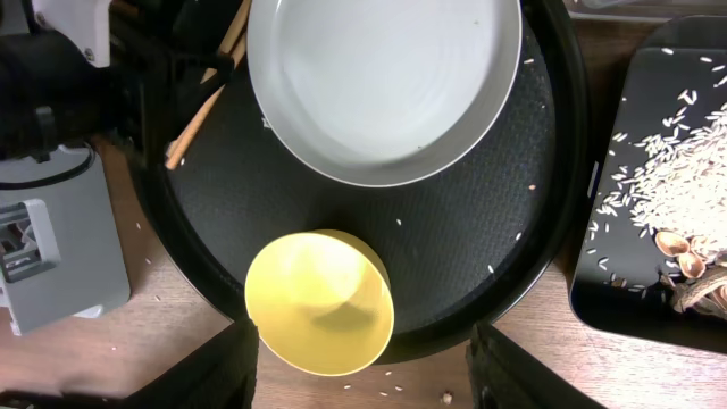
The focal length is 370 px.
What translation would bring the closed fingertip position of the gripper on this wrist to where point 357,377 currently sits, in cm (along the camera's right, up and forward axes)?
(-0.3, -13.0, 25.2)

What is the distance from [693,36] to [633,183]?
0.090 metres

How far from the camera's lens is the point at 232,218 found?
335mm

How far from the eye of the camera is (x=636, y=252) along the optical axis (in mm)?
255

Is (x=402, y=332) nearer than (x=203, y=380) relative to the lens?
No

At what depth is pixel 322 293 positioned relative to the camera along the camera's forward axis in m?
0.322

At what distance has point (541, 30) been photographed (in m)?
0.229

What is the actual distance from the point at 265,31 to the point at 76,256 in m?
0.271

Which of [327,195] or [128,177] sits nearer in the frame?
[327,195]

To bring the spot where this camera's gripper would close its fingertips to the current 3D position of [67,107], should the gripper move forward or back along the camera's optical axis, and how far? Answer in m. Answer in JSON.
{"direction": "forward", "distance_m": 0.091}

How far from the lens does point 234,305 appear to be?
34.8cm

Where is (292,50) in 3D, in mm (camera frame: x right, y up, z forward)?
(-51, 115, 275)

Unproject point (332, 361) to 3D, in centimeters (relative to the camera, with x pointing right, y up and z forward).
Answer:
(-2.2, -12.6, 29.3)

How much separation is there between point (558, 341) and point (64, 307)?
42.6cm

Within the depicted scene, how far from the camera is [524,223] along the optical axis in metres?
0.269

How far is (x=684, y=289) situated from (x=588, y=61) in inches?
6.57

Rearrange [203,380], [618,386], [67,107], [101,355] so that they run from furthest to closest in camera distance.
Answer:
[101,355] > [618,386] > [67,107] > [203,380]

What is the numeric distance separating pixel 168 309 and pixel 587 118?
41.4cm

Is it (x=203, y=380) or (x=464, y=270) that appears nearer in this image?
(x=203, y=380)

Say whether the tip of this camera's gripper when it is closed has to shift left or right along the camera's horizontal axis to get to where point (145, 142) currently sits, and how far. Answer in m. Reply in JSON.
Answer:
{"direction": "left", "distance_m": 0.126}

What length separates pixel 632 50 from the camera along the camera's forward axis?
228 mm

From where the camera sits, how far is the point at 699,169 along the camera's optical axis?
23.2 centimetres

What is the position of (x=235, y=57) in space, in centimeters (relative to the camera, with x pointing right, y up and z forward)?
(-9.8, 11.5, 28.7)

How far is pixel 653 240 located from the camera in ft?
0.821

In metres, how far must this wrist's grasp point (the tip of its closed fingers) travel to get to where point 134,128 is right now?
0.193

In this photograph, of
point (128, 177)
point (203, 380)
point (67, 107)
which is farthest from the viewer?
point (128, 177)
